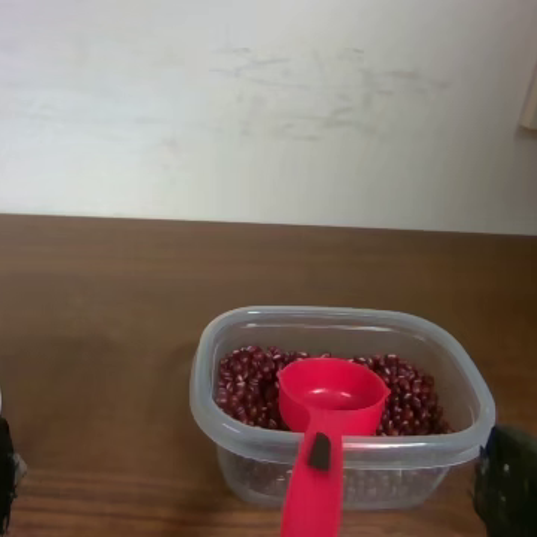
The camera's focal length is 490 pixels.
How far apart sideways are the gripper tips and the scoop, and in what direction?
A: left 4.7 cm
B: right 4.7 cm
B: right 4.7 cm
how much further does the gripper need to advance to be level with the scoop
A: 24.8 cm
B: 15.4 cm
B: 15.4 cm
